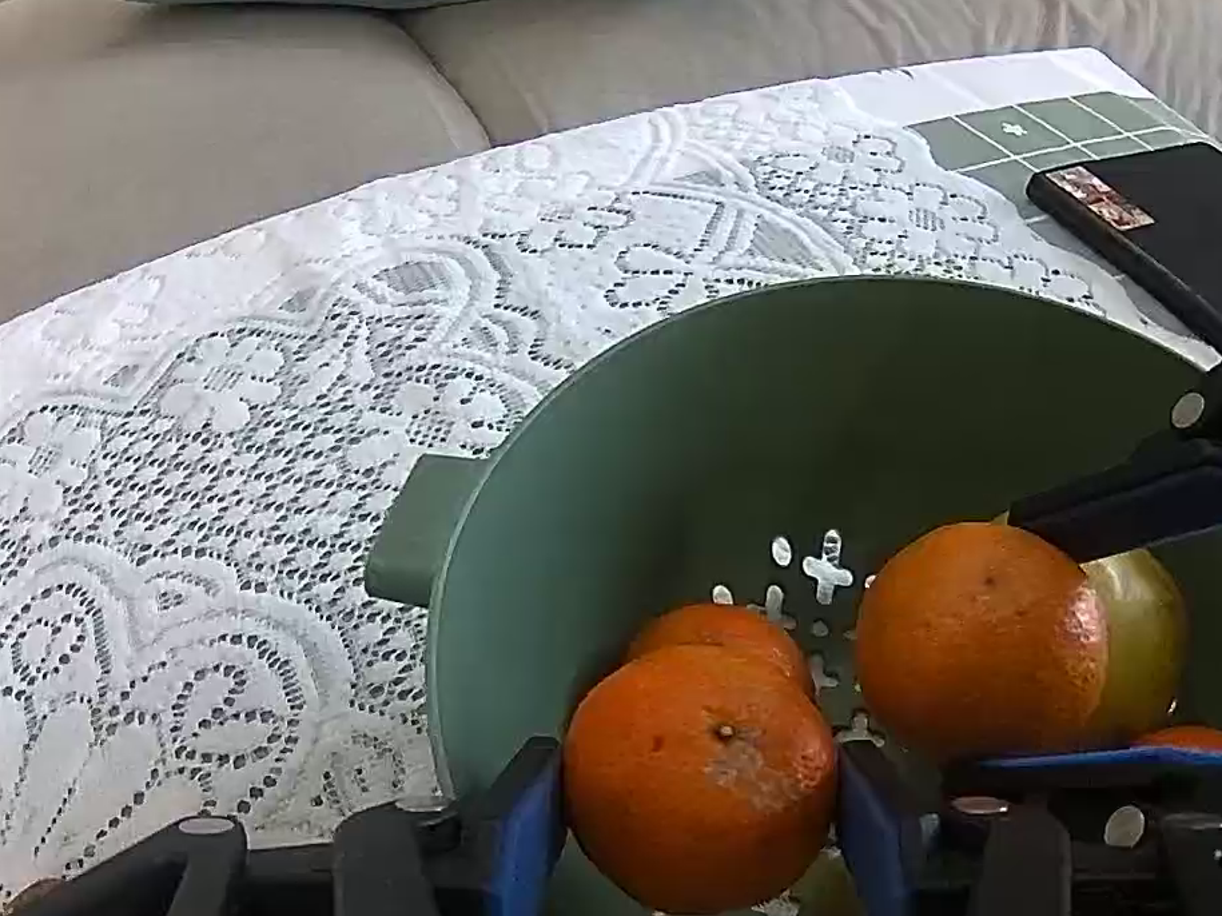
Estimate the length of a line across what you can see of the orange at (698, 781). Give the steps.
Real size ≈ 4.2 cm
Opposite edges: (698, 644), (698, 915)
Size in pixels = 915 − 644 = 271 px
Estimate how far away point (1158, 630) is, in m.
0.201
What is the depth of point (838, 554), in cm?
27.4
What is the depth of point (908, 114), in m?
0.480
